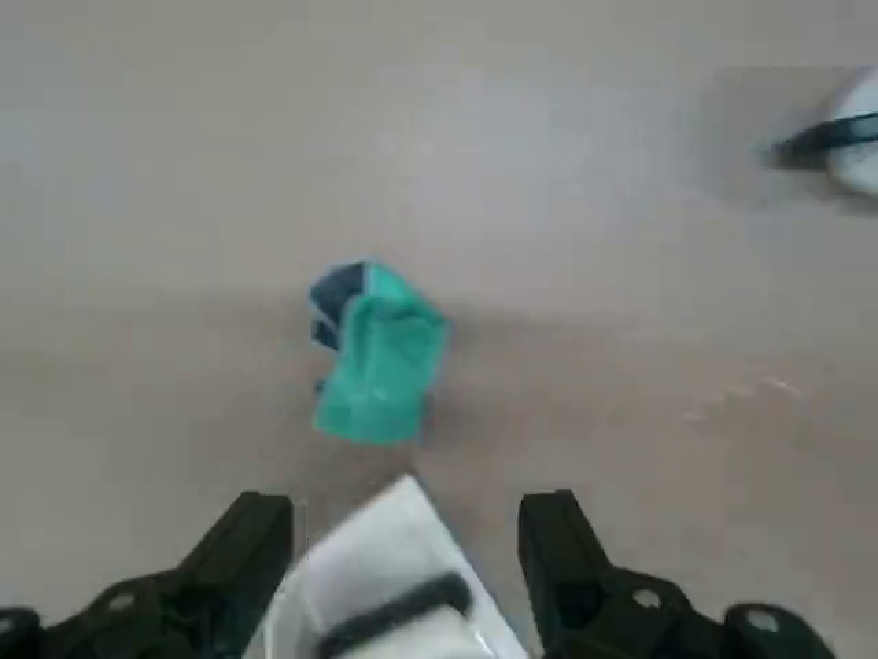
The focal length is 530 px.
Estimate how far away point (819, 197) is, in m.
0.381
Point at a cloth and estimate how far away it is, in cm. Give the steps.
Pixel: (375, 361)
Edge pixels: (376, 262), (384, 443)
Apparent size = sqrt((384 - 376)**2 + (443 - 262)**2) = 181 px
Actual size ~ 13.6 cm
Depth = focal length * actual size / apparent size = 530 * 13.6 / 181 = 39.8 cm
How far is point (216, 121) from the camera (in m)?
0.388
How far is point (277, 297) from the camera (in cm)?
41.3
